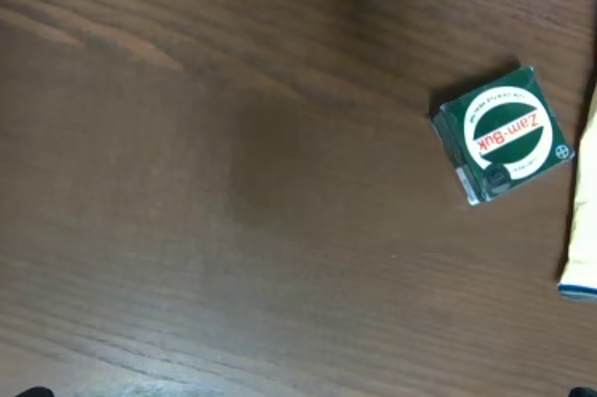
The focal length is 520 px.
Would the robot find the green pack @ x=498, y=130 narrow enough for its fingers, which open to 3cm?

nope

left or right: which way must the green pack @ x=498, y=130 shift to be centred horizontally in the frame?

left

